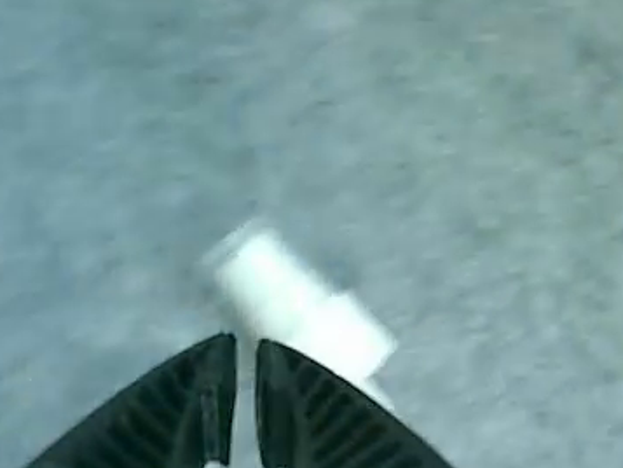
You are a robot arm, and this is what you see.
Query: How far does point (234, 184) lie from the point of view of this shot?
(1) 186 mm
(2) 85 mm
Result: (1)
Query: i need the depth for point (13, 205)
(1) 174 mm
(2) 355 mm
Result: (1)
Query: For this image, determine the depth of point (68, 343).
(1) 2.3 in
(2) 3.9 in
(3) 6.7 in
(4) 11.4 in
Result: (3)
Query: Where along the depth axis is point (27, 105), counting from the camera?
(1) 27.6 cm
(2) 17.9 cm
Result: (2)
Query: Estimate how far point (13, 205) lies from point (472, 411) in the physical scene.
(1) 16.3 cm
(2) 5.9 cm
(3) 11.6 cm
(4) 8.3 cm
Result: (3)
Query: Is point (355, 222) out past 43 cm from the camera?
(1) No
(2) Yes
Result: (1)
